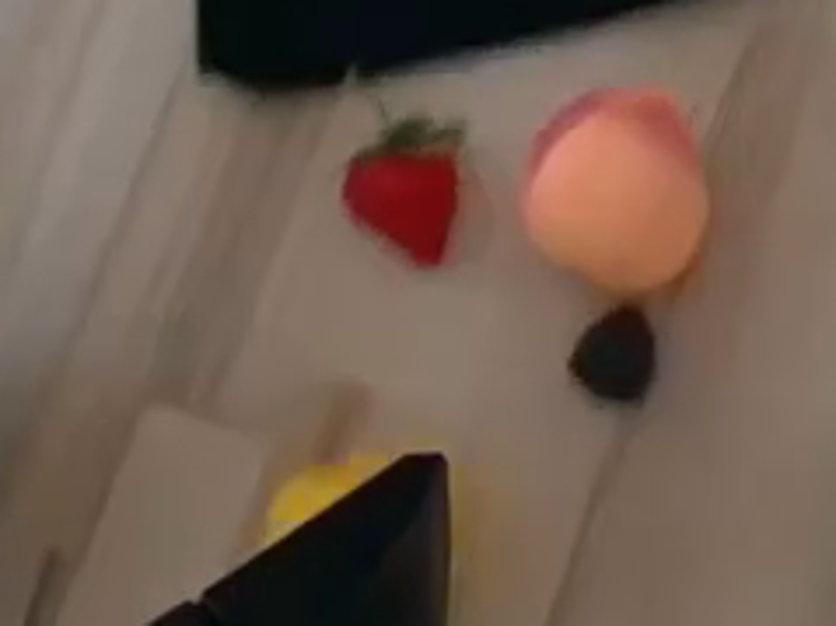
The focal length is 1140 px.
To widen the gap between the orange ball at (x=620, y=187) and the strawberry at (x=400, y=176) by nudging only the strawberry at (x=400, y=176), which side of the strawberry at (x=400, y=176) do you touch, right or left, in the camera's view?
Answer: right
If I'm looking into the lens and want the strawberry at (x=400, y=176) moved next to the orange ball, do I move it to my left or right?
Answer: left
